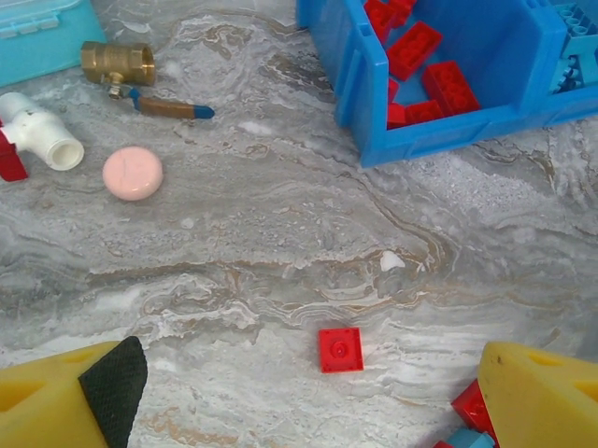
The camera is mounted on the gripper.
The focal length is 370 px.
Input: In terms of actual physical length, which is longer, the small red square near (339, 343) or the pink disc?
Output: The pink disc.
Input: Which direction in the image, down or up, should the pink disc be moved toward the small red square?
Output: Down.
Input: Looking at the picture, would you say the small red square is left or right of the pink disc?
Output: Right.
